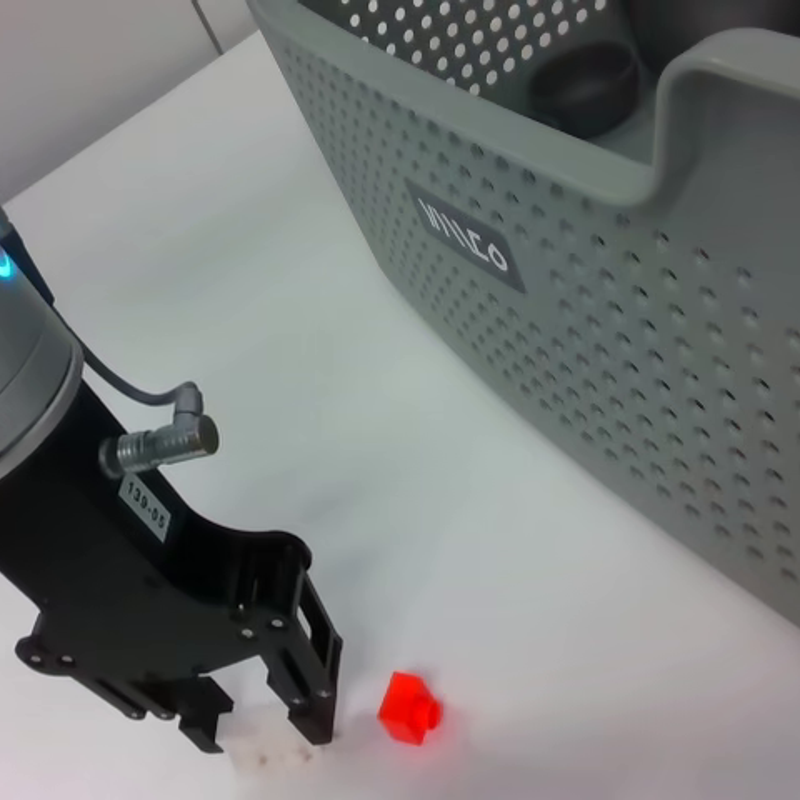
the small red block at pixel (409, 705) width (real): 1.9 cm
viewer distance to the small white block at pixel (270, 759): 32.2 cm
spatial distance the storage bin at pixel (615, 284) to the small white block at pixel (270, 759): 18.6 cm
